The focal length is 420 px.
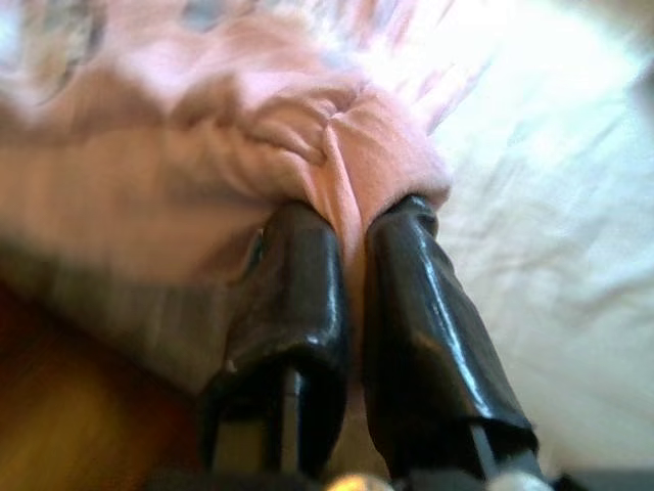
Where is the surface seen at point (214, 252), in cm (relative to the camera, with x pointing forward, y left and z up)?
(10.4, 2.8, -0.3)

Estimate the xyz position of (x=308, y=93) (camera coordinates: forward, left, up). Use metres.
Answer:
(0.095, 0.003, 0.035)

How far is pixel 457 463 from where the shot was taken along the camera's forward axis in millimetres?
65

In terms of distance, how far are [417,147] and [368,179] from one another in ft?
0.05

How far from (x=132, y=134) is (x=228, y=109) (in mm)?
36

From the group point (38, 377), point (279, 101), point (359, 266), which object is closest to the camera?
point (359, 266)

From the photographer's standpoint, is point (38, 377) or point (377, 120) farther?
point (38, 377)

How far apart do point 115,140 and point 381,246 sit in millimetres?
92

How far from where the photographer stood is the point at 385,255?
6.7cm

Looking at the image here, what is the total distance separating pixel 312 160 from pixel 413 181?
0.073ft

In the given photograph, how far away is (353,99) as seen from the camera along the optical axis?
9.7 cm

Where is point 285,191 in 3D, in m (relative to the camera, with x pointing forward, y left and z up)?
(0.087, 0.008, 0.011)

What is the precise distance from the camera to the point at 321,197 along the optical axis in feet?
0.26

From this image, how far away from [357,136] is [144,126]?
0.214 feet

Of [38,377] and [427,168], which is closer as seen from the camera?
[427,168]

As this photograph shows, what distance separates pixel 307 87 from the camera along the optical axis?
96 mm

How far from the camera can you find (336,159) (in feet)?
0.27

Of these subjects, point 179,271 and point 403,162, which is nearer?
point 403,162

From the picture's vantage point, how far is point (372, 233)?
73mm

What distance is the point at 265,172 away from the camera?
89mm

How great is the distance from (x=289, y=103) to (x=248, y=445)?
71 mm

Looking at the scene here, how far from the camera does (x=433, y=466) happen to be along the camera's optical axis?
68 millimetres

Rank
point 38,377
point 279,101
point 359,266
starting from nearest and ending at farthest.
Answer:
1. point 359,266
2. point 279,101
3. point 38,377
